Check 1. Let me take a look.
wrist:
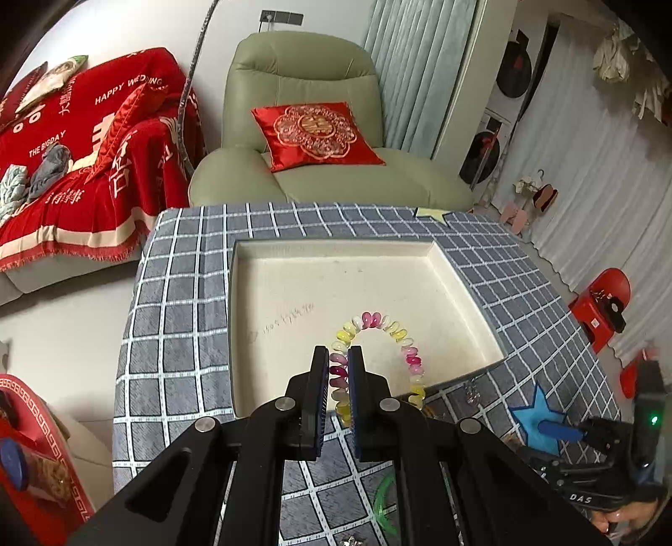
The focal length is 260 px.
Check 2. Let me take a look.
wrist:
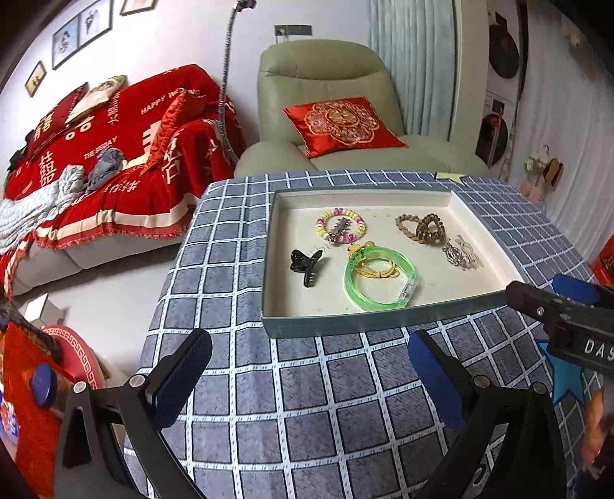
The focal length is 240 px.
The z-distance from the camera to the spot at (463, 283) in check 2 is 22.8 centimetres.
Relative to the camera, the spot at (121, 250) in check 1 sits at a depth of 60.6 centimetres.
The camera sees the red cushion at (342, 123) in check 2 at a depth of 82.4 centimetres.
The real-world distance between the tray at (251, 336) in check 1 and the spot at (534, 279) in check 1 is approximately 54.7 centimetres.
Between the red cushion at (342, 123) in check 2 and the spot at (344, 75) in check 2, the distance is 45.4 centimetres.
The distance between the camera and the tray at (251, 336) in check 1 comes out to 24.6 centimetres.
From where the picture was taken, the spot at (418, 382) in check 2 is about 16.1 centimetres away.
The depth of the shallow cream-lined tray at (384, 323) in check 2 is 18.9 centimetres.
